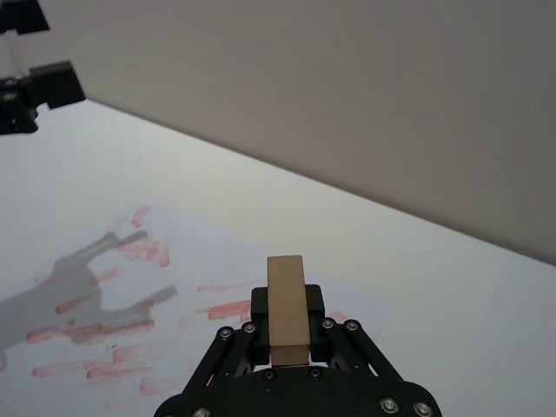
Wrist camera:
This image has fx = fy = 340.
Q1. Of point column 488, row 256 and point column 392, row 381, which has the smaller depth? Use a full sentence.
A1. Weighing point column 488, row 256 against point column 392, row 381 for camera distance, the nearer is point column 392, row 381.

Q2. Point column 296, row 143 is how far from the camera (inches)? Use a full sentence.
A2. Seen from the camera, point column 296, row 143 lies at a depth of 16.8 inches.

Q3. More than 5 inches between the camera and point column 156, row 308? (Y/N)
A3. Y

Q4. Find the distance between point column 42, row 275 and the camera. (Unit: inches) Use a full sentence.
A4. From where the picture was taken, point column 42, row 275 is about 12.8 inches away.

